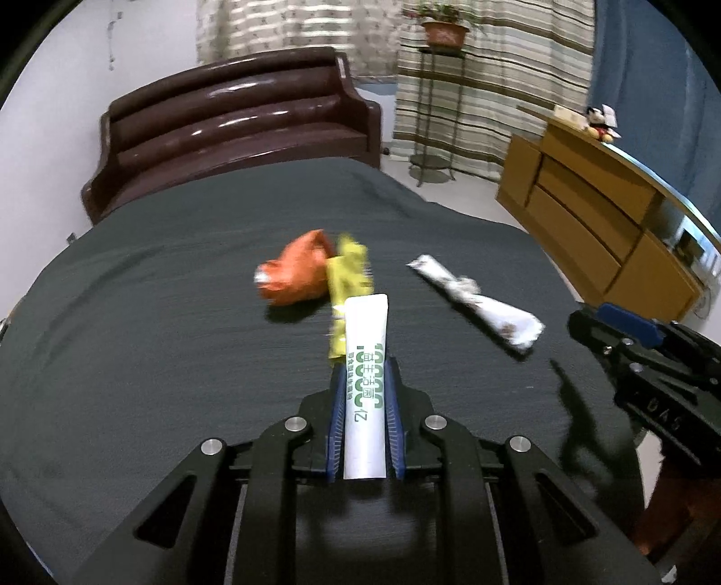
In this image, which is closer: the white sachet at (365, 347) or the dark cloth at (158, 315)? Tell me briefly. The white sachet, I think.
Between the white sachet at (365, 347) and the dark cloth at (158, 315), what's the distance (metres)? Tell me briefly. About 0.177 metres, straight-line.
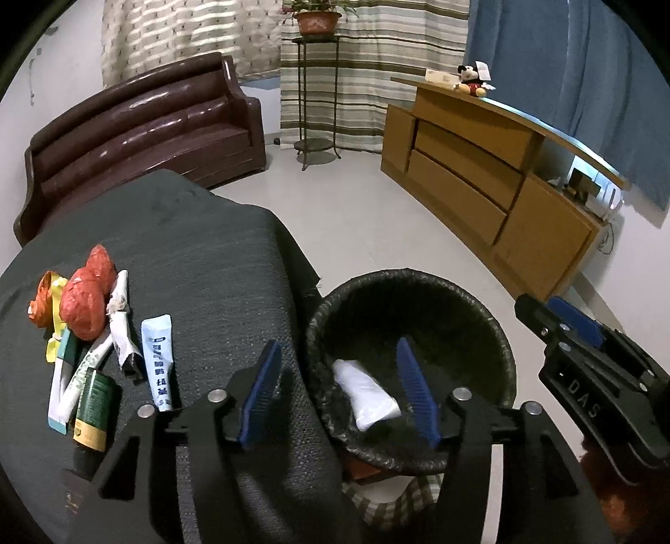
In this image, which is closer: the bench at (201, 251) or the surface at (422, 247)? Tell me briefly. The bench at (201, 251), I think.
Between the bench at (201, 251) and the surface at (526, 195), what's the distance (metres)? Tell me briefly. About 0.947 metres, straight-line.
